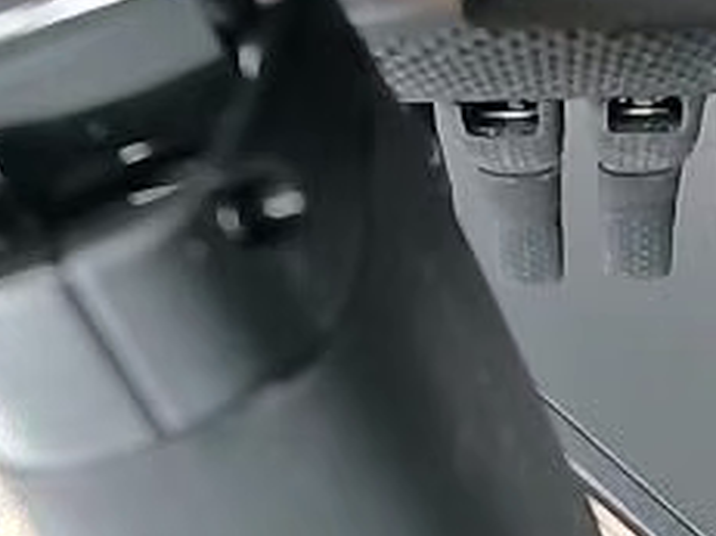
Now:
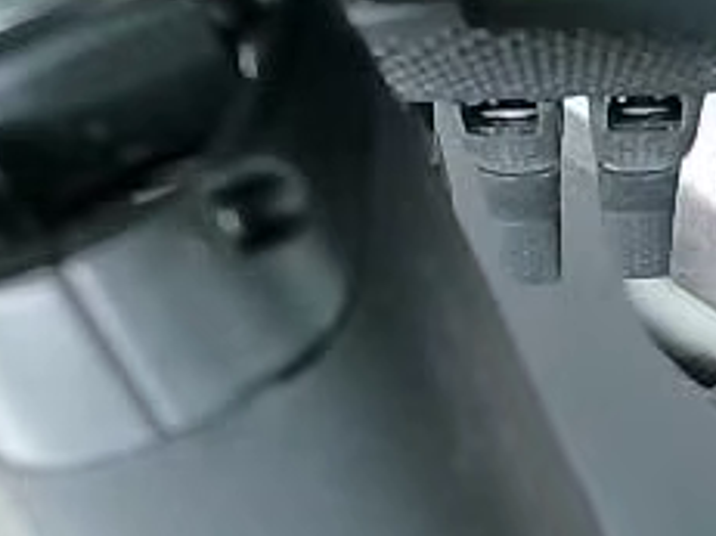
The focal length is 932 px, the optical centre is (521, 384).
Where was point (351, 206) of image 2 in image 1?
on the gripper
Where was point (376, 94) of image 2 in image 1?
on the gripper
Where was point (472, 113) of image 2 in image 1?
on the gripper
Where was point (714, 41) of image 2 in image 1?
on the gripper
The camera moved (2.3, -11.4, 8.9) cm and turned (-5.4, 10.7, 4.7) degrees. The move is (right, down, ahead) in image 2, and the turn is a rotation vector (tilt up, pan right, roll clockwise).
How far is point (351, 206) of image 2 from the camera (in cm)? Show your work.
Match in image 1: it moves with the camera, so can't triangulate
Estimated depth ≈ 5.9 cm
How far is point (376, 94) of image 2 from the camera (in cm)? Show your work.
Match in image 1: it moves with the camera, so can't triangulate
Estimated depth ≈ 6.3 cm
